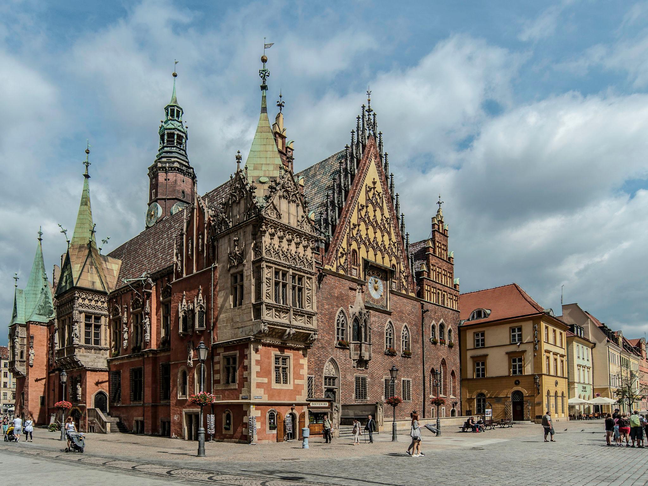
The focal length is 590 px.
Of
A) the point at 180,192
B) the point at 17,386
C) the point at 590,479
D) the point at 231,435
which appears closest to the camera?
the point at 590,479

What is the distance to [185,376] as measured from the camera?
34.6 metres

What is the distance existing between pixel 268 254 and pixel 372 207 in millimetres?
14970

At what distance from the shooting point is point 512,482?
15.5 metres

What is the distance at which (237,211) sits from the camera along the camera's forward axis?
32.9 m

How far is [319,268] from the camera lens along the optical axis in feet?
122

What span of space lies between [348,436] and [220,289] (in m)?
10.7

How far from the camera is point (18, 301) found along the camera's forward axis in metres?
56.4

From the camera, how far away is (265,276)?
30.5m

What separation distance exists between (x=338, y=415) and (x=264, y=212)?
11.7 m

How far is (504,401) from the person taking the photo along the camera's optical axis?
1970 inches

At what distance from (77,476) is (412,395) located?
31.4m

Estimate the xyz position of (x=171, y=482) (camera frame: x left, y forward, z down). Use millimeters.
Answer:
(3903, 15180, 6140)

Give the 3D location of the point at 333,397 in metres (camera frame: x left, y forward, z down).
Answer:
(-0.58, 36.84, 9.63)

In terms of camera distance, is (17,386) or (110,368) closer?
(110,368)

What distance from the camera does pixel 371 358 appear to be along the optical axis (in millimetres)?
40406

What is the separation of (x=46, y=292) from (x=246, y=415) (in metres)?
34.9

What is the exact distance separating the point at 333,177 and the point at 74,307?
21.3 m

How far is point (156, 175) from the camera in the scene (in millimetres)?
78875

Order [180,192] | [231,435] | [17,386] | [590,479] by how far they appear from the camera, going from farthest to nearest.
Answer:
[180,192], [17,386], [231,435], [590,479]

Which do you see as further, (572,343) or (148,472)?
(572,343)

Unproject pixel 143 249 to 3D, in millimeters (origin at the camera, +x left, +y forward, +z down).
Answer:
(14093, 46344, 507)
